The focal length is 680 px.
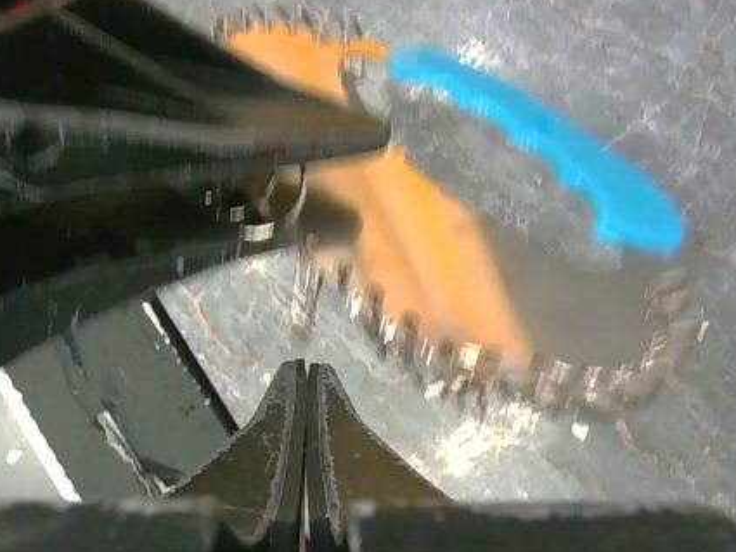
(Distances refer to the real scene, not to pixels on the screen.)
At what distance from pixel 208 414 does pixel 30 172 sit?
10.35 inches

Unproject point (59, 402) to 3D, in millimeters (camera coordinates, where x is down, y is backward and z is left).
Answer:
(76, -392, 185)

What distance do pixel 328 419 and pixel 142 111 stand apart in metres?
0.084

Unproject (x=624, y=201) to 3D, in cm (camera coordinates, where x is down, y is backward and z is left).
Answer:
(-3.1, -28.9, -10.6)

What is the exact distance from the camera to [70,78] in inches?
5.89

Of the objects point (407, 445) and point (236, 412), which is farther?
point (236, 412)

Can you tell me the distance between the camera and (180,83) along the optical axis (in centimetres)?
15.1

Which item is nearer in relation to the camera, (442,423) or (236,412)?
(442,423)

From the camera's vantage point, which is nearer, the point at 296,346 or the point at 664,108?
the point at 664,108

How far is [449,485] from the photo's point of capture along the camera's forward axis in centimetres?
32.5

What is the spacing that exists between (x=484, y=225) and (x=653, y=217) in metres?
0.069

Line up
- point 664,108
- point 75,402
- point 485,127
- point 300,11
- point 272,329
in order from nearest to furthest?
1. point 664,108
2. point 485,127
3. point 300,11
4. point 272,329
5. point 75,402

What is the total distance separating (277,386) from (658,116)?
0.222 metres

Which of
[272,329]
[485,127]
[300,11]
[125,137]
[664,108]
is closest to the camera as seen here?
[125,137]

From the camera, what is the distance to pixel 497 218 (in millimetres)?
306

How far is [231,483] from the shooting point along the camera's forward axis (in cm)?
8.3

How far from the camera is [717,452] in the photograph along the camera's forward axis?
0.288m

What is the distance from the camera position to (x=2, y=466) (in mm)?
416

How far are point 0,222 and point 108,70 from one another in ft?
0.144

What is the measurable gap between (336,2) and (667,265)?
0.188 metres

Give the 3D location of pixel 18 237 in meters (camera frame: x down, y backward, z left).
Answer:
(-0.008, -0.130, 0.070)

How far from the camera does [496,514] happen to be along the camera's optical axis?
3.5cm

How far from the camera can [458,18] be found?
30.3cm
